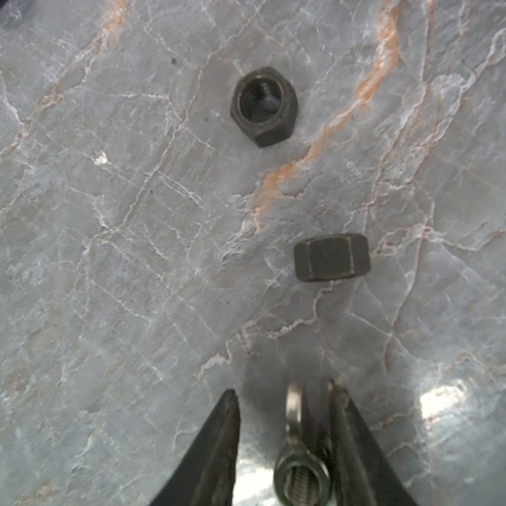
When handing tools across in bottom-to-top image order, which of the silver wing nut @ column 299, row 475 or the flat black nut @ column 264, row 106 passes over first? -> the silver wing nut
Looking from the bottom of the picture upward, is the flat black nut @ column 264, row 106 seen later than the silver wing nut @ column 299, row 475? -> yes
